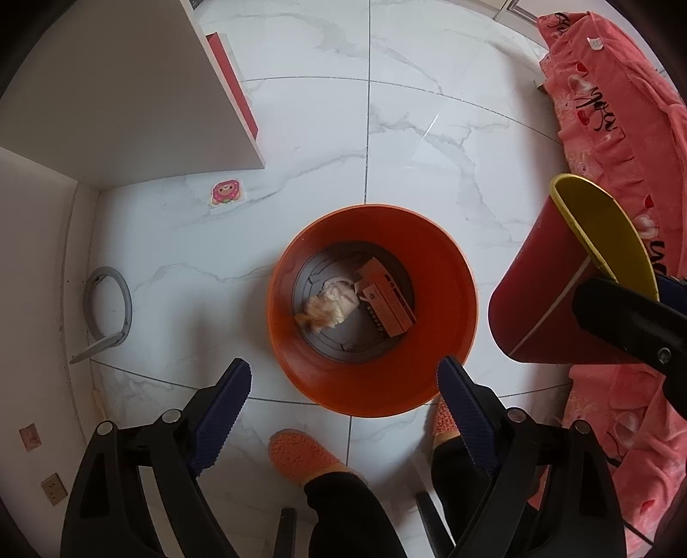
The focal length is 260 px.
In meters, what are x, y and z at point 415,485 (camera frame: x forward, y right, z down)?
(0.538, 0.192, 0.493)

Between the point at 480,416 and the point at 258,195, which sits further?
the point at 258,195

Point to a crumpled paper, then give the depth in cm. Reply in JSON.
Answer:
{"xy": [332, 302], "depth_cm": 48.5}

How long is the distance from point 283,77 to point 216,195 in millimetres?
377

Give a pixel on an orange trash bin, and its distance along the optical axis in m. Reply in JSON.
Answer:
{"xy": [430, 256], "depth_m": 0.325}

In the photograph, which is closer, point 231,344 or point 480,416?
point 480,416

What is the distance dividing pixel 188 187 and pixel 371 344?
539 millimetres

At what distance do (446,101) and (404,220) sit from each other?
0.559 metres

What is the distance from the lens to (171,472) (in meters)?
0.045

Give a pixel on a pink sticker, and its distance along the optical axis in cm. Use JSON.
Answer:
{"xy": [225, 193], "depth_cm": 50.7}

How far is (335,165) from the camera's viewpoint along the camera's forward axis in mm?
518

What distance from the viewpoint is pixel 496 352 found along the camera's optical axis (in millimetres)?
541

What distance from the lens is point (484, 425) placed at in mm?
67

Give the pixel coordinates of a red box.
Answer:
[232,73]

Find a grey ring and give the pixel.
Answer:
[109, 308]

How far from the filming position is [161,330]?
50.4 cm

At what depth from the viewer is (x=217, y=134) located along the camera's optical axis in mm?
355

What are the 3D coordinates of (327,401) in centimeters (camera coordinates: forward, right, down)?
(25.6, -1.4, 10.9)

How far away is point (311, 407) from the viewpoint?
0.526 m

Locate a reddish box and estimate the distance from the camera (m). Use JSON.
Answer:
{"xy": [386, 301], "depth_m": 0.465}

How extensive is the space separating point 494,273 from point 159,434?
0.639 metres

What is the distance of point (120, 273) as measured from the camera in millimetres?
494
